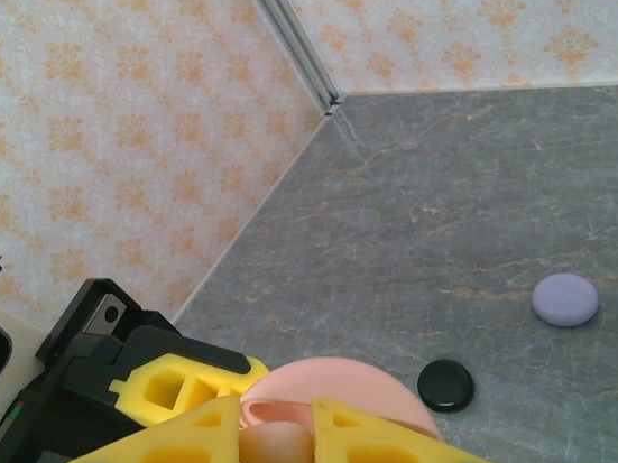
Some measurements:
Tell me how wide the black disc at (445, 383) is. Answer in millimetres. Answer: 48 millimetres
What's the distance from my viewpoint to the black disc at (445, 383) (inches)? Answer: 15.4 inches
